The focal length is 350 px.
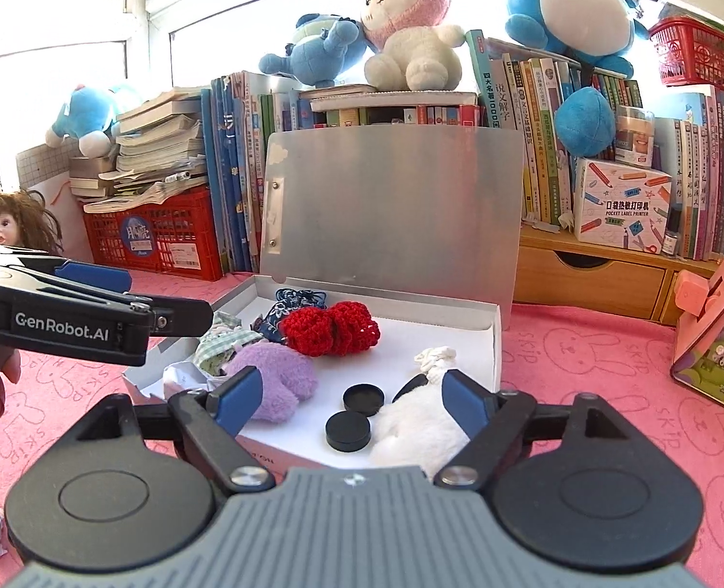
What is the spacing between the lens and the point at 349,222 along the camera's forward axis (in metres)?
0.421

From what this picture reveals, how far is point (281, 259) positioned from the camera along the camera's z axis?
17.89 inches

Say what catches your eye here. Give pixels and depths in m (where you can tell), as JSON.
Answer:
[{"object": "open white box", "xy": [497, 346], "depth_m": 0.291}, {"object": "doll", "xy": [13, 221]}, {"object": "white knotted cloth", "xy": [437, 358], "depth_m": 0.282}]

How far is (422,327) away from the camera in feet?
1.256

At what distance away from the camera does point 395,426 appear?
22.8cm

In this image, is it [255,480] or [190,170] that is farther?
[190,170]

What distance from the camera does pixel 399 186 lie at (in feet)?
1.290

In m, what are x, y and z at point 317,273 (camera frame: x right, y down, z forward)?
(-0.055, -0.026, 0.444)

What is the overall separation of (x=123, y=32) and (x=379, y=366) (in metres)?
0.924

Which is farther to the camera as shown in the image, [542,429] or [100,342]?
[100,342]

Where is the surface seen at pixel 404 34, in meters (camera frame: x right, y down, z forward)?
(0.060, -0.350, 0.391)

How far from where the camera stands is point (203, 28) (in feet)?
1.918

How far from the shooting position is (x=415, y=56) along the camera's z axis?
1.258 feet

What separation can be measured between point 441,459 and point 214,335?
0.230m

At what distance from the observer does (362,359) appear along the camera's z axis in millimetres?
340

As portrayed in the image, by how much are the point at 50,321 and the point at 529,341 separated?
1.292ft

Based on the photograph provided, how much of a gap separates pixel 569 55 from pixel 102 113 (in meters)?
0.740

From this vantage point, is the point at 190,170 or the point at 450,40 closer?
the point at 450,40
